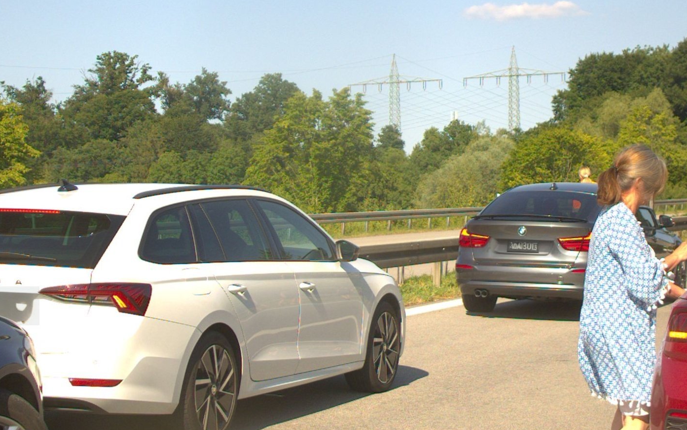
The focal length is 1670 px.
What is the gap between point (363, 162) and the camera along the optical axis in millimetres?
77600

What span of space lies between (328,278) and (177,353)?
6.41 ft

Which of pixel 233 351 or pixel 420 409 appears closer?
pixel 233 351

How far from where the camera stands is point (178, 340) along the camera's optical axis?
881 cm

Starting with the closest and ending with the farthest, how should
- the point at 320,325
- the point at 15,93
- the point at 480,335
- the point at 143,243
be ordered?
1. the point at 143,243
2. the point at 320,325
3. the point at 480,335
4. the point at 15,93

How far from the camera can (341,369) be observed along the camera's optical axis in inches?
425

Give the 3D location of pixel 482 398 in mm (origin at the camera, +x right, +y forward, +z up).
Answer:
(966, 11624, -1267)

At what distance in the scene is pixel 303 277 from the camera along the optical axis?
10.3 m

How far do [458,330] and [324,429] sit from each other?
6.52 meters

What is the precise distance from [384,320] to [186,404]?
109 inches

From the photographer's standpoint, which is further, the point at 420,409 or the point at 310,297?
the point at 420,409

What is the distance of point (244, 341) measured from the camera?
9.54 m

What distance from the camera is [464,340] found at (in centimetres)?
1575

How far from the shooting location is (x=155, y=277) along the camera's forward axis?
28.9ft

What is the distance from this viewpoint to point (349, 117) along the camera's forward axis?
75.5 metres

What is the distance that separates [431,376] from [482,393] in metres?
1.09

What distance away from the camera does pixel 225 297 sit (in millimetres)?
9259

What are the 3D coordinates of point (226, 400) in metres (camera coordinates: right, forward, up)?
(-0.65, 9.22, -1.02)

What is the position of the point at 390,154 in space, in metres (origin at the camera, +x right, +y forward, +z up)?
(2.17, 77.19, 2.79)

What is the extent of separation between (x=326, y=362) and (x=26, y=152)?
38.3 metres

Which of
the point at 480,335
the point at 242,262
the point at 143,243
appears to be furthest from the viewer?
the point at 480,335

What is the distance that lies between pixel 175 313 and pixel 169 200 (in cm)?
74

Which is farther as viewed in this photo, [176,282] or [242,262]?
[242,262]
